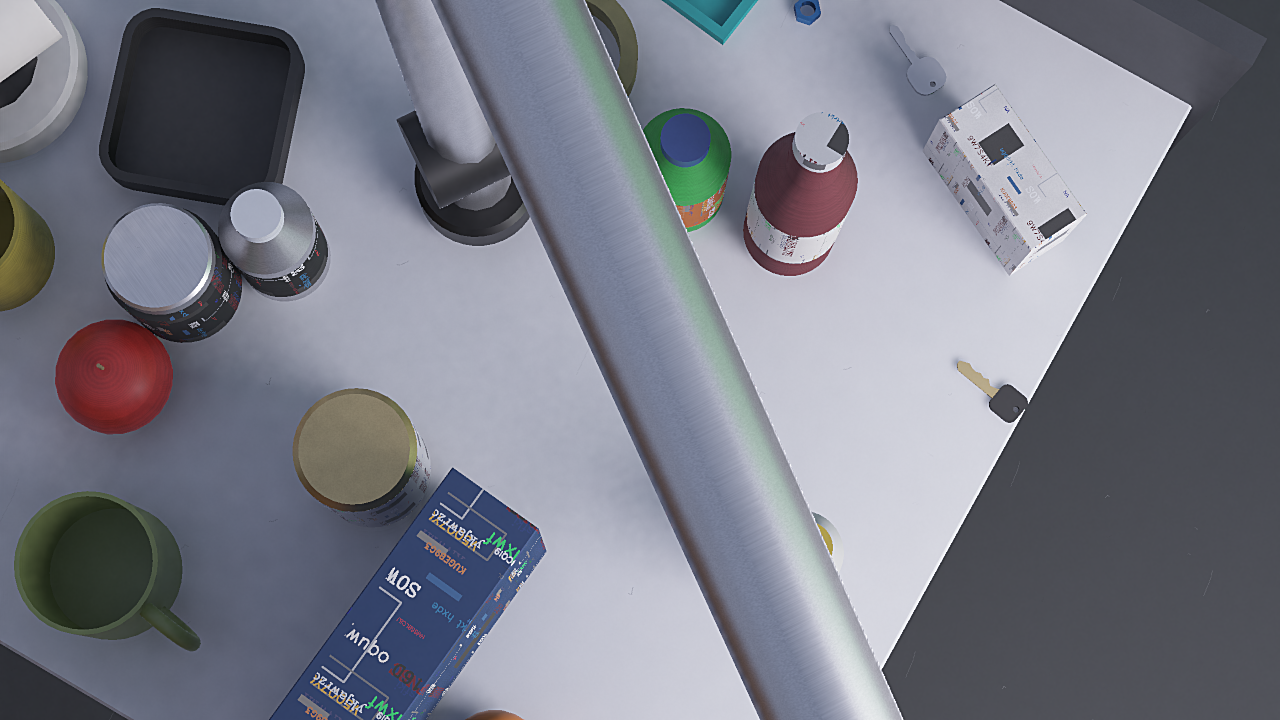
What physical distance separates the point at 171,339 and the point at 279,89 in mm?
181

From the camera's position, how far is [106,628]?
133.0cm

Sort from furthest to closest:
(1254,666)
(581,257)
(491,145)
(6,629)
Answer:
(1254,666) → (6,629) → (491,145) → (581,257)

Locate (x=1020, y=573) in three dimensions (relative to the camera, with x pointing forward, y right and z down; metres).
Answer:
(2.073, 0.354, 0.199)

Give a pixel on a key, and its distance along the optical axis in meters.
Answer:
(998,396), 1.436 meters

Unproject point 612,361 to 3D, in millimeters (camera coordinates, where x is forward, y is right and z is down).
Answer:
(742, -9, 1)

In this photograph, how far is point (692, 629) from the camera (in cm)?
141.2

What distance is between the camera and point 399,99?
1467 mm

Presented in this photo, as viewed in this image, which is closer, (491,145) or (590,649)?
(491,145)

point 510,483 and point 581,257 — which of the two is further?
point 510,483

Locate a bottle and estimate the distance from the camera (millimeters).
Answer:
[274,241], 1340 millimeters

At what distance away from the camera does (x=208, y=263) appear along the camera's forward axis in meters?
1.345

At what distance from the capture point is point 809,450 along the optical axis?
1.432 meters

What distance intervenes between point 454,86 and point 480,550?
0.260m

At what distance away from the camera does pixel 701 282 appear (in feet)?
2.438

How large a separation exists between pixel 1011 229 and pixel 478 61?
28.53 inches

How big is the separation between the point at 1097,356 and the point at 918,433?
2.364 feet

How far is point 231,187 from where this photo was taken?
1.453 meters

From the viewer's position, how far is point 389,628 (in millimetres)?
1246
